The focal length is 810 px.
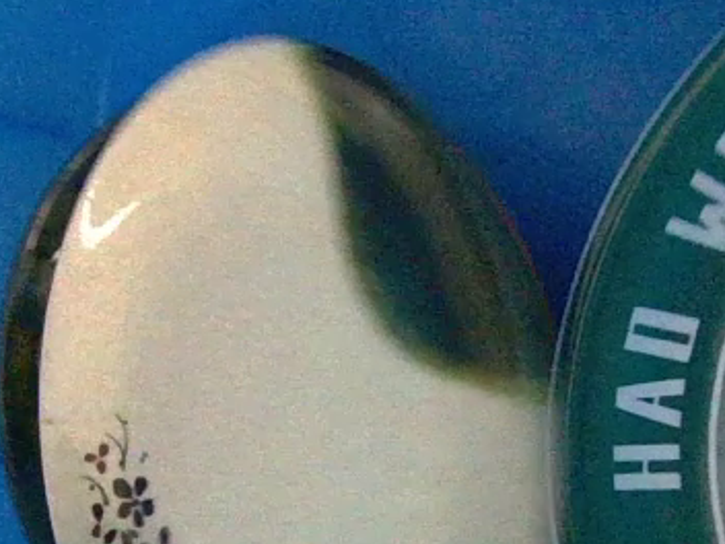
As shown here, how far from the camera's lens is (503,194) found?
17.7 centimetres

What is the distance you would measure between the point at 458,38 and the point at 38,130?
4.55 inches

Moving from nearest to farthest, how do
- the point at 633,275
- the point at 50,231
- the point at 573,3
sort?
the point at 633,275 → the point at 573,3 → the point at 50,231

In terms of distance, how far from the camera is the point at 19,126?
212 mm

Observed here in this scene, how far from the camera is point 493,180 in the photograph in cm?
17.8

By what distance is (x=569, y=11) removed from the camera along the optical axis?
0.172 metres

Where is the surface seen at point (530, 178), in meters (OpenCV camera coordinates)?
(0.035, -0.020, 0.175)

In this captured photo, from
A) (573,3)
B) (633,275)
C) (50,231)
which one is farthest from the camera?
(50,231)

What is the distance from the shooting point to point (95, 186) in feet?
0.611

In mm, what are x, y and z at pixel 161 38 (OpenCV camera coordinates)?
(-56, -65, 223)

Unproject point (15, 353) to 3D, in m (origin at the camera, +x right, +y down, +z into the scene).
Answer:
(-0.093, 0.022, 0.209)

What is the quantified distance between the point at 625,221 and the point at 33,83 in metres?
0.158

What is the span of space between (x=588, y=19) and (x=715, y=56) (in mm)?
44

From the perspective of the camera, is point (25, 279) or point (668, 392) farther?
point (25, 279)

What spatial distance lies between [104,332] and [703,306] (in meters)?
0.132

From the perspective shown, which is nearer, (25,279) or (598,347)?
(598,347)

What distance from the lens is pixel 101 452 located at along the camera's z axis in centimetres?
20.1

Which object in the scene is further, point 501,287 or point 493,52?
point 493,52

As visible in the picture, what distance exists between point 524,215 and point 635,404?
0.172 feet

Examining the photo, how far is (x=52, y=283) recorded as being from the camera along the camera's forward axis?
0.660ft

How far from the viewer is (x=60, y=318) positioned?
0.200m

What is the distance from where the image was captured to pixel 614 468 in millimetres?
136
